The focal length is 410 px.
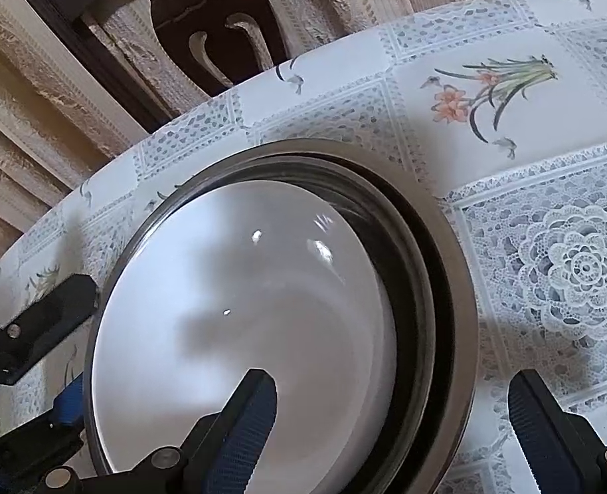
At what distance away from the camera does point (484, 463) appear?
0.12m

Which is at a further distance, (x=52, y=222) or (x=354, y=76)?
(x=52, y=222)

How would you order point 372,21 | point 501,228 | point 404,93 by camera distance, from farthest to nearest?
point 372,21 > point 404,93 > point 501,228

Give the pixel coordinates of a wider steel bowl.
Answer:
(453, 332)

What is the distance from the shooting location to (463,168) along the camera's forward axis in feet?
0.58

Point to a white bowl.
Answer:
[260, 318]

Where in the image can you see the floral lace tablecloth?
(592, 265)

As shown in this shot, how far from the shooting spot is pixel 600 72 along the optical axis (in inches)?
6.50

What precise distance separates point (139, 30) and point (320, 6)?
0.893 ft

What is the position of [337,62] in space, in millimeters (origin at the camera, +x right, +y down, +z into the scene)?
(17, -120, 246)

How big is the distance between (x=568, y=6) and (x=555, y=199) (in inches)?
6.26

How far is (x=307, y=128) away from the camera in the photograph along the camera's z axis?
23.8 centimetres

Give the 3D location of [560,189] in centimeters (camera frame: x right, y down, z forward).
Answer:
(10.8, -2.6, 14.8)

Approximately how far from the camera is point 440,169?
18.2 centimetres

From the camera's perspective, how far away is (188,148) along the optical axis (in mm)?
282

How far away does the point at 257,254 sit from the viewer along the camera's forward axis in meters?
0.16

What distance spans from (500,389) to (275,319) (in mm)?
92

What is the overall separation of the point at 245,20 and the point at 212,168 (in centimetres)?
40.5

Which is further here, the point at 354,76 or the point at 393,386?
the point at 354,76

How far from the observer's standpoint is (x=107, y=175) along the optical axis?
0.31m
